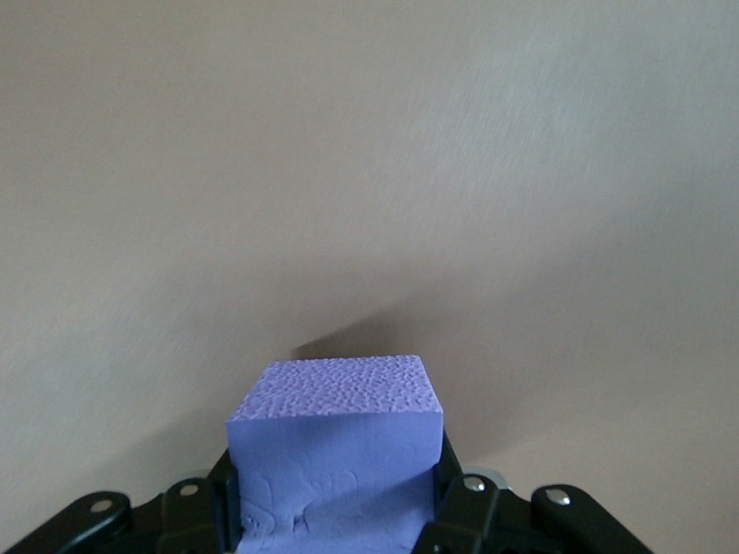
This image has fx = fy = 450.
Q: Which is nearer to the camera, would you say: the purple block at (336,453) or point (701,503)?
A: purple block at (336,453)
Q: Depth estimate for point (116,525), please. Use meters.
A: 0.101
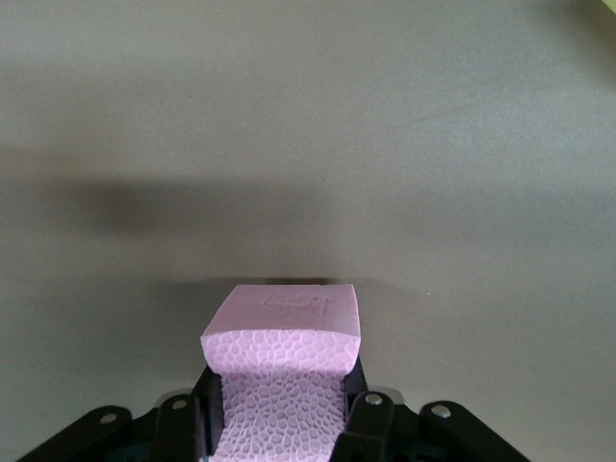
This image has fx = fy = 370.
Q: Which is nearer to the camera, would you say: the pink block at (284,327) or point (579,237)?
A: pink block at (284,327)
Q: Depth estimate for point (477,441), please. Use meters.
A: 0.094
